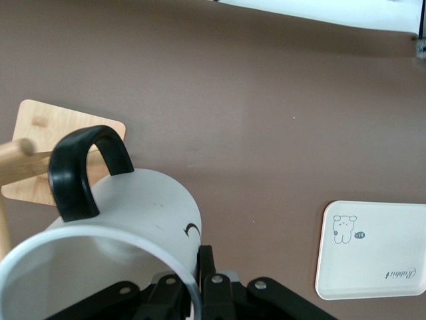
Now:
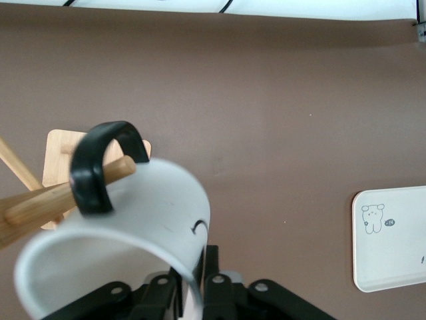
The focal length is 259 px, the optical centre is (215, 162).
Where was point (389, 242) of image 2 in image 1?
[356, 254]
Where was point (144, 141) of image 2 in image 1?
[119, 122]
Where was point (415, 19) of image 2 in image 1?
[416, 33]
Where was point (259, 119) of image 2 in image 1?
[240, 115]
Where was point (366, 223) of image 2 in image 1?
[336, 233]
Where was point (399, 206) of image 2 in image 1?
[372, 220]
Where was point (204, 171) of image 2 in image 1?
[178, 161]
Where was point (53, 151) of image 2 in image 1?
[24, 121]
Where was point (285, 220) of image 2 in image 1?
[254, 219]
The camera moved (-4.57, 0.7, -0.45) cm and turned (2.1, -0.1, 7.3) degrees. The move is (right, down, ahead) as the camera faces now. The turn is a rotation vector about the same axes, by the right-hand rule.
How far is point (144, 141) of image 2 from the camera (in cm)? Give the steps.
Same point in image 1: (119, 122)
Lens distortion: small
Corrected for the turn = (119, 122) rotated by (-2.1, 0.1, -7.3) degrees = (116, 144)
Parallax in x = 116 - 144 = -28 px
Pixels from centre = 116 - 215 = -99 px
Depth = (focal length * move right - pixels from centre * move ahead) / parallax = (259 * (-4.57) - (-99) * (-0.45)) / (-28) = (-1183.63 - 44.55) / (-28) = -1228.18 / (-28) = 43.9 cm
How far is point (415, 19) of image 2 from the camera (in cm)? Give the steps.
Same point in image 1: (416, 33)
Lens distortion: small
Corrected for the turn = (416, 33) rotated by (-2.1, 0.1, -7.3) degrees = (396, 21)
Parallax in x = 396 - 415 = -19 px
Pixels from centre = 396 - 215 = 181 px
Depth = (focal length * move right - pixels from centre * move ahead) / parallax = (259 * (-4.57) - 181 * (-0.45)) / (-19) = (-1183.63 - (-81.45)) / (-19) = -1102.18 / (-19) = 58.0 cm
